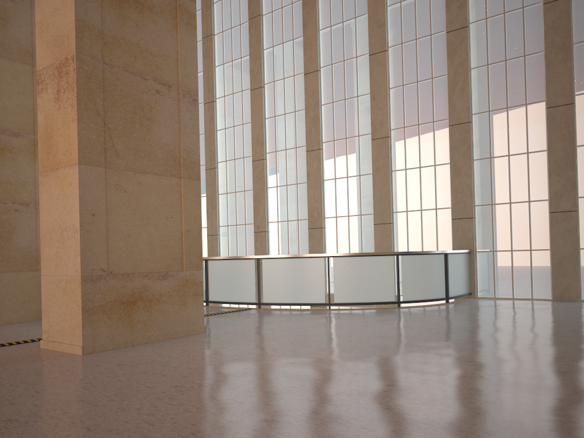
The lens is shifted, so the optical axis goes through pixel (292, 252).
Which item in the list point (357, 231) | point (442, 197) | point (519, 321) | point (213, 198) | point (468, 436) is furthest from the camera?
point (213, 198)

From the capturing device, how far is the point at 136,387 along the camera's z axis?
6.80 metres

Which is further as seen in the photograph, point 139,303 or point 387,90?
point 387,90

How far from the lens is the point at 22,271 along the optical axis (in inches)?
586

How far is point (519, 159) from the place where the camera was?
57.6ft

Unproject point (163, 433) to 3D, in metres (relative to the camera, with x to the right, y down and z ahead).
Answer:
(-1.26, 1.79, 4.96)

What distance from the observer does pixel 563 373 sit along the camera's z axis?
695cm

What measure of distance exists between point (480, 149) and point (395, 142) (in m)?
3.42

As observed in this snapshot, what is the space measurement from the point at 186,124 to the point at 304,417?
8.06 metres

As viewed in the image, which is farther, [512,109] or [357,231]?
[357,231]

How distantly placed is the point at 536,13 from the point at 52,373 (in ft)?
59.9

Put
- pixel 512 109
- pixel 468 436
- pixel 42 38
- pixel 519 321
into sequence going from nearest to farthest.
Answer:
1. pixel 468 436
2. pixel 42 38
3. pixel 519 321
4. pixel 512 109

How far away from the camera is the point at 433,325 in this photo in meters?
11.8

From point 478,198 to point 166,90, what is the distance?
12.2m

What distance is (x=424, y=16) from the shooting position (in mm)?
19608

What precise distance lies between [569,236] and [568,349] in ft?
30.7

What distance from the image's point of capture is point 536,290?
1726 centimetres

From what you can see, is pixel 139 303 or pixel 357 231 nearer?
pixel 139 303

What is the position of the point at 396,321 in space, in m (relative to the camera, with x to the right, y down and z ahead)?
(2.64, 1.75, 12.74)

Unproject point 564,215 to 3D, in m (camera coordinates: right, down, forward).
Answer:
(8.97, -1.21, 16.60)

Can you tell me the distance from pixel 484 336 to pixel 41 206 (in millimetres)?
9285

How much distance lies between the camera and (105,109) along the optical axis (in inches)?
387

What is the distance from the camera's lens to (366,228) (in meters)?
21.2
